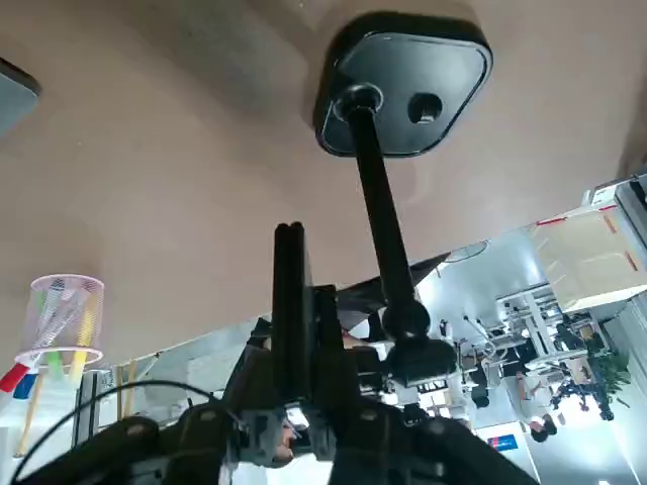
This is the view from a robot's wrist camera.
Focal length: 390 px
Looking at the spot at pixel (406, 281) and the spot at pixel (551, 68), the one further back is the spot at pixel (551, 68).
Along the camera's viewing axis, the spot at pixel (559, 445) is 16.8 ft out.
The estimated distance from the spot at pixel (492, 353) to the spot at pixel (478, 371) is 1.7 ft.
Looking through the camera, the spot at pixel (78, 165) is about 1.1 ft away.
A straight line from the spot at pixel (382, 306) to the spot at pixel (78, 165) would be 4.3 ft long.
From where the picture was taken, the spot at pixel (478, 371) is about 17.1 ft away.
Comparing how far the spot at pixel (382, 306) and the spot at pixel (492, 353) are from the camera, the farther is the spot at pixel (492, 353).
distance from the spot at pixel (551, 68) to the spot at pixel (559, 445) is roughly 20.5 ft
